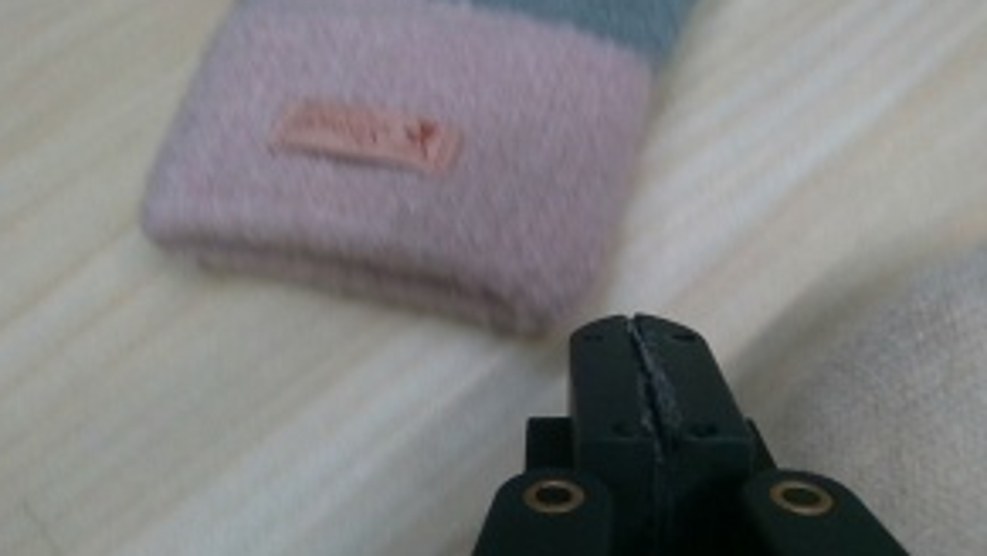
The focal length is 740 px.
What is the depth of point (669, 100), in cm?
14.3
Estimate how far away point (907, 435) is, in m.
0.118
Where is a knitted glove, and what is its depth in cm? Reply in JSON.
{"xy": [398, 157], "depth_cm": 12.1}
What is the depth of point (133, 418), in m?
0.124
